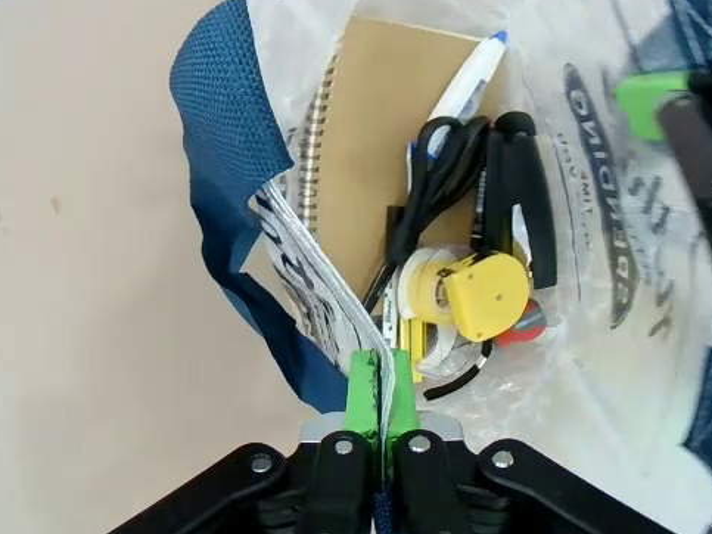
Q1. Let me know the depth of point (423,508).
A1. 0.091 meters.

Q2. Range to point (158,314)?
A2. 0.401 meters.

Q3. Distance of point (5,437) from the lens?
A3. 0.405 meters.

Q4. Checking: how far is point (89,73) from my camera right now?
A4. 0.362 meters.

Q5. Depth to point (58,112), please.
A5. 0.365 meters.

Q6. Can you measure point (423,508) to point (78,46)?
A6. 0.413 meters.

